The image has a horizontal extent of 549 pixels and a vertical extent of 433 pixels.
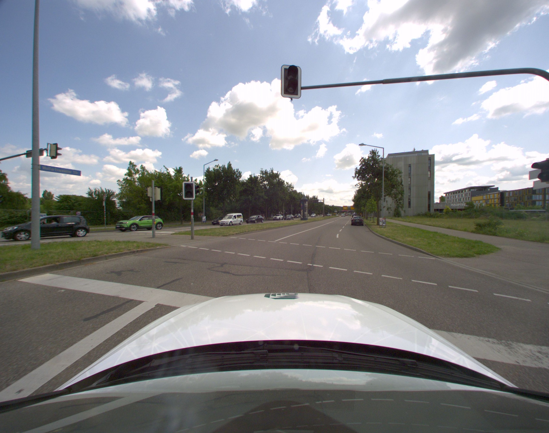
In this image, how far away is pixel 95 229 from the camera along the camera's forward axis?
14.4m

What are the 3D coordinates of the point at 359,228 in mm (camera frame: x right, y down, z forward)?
(9393, 1540, 23628)

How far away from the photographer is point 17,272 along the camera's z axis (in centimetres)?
465

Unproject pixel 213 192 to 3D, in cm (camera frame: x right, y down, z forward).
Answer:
(-1158, -406, 3685)

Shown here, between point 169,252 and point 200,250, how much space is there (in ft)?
3.49

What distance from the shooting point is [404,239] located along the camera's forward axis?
1231 centimetres

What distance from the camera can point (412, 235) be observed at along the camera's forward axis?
48.3 ft

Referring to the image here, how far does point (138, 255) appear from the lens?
702 centimetres

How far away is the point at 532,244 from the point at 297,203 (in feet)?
220

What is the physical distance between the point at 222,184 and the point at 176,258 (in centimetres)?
3060

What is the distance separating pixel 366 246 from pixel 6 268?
12.0 meters

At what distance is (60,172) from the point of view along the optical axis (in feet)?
24.5

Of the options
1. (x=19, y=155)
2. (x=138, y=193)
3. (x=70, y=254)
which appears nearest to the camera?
(x=70, y=254)

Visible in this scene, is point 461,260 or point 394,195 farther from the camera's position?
point 394,195

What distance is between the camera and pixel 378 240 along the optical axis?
12.8m

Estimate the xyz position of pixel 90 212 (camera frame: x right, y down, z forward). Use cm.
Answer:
(-2288, -39, 2502)

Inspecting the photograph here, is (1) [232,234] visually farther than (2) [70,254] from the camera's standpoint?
Yes

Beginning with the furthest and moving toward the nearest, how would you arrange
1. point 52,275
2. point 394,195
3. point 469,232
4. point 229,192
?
point 229,192 → point 394,195 → point 469,232 → point 52,275

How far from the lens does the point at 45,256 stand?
5.58 m

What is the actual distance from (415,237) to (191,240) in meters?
14.1

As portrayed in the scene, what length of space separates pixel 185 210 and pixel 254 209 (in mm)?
29003

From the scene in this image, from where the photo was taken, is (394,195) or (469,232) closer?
(469,232)

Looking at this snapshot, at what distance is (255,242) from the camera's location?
418 inches
